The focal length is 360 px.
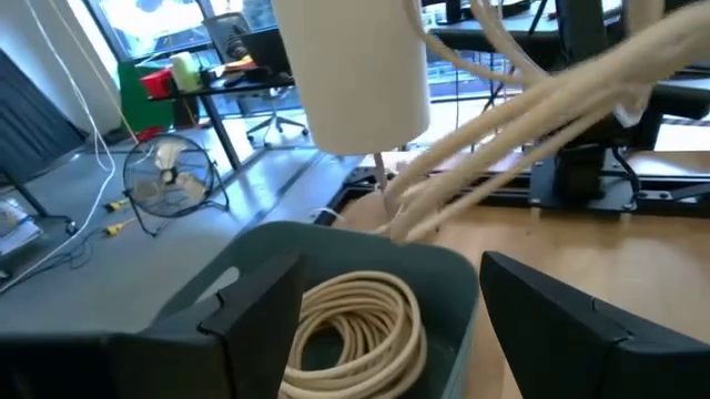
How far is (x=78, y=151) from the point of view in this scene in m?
4.390

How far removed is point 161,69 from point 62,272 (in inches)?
57.44

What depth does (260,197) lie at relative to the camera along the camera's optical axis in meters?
2.565

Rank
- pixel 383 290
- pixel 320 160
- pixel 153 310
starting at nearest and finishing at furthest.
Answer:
pixel 383 290, pixel 153 310, pixel 320 160

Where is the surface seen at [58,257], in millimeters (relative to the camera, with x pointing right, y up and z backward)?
(-2066, -377, -2445)

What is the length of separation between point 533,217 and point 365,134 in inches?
11.17

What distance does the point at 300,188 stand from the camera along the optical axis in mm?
2531

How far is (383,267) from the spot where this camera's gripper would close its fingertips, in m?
0.261

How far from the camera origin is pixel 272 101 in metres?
3.599

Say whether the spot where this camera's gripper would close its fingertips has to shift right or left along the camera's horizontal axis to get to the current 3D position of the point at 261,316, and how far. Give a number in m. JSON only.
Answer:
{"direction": "left", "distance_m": 0.030}

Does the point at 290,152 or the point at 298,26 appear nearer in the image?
the point at 298,26

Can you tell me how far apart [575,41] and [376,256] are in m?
0.361

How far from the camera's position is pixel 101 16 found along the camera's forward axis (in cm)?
394.4

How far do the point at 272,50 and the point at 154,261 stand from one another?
56.84 inches

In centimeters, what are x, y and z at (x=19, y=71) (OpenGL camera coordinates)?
(-369.5, 143.6, -388.4)

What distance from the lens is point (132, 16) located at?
3837 mm

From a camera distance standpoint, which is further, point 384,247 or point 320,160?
point 320,160

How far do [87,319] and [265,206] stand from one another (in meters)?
1.138

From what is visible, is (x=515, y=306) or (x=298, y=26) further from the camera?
(x=298, y=26)

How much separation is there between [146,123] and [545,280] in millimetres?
4675

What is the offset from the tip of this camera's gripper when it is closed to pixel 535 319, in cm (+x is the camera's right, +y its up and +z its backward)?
(2.9, -0.7, 3.1)

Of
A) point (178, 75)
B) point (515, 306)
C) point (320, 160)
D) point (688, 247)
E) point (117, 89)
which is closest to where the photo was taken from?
point (515, 306)

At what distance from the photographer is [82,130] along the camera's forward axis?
4438mm

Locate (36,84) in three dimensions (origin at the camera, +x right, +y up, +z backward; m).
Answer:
(-3.660, 1.344, -4.038)

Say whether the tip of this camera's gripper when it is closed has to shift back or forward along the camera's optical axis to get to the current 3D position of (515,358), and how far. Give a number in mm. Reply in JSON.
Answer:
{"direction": "back", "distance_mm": 23}

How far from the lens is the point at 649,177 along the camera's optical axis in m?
0.495

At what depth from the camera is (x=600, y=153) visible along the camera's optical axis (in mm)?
461
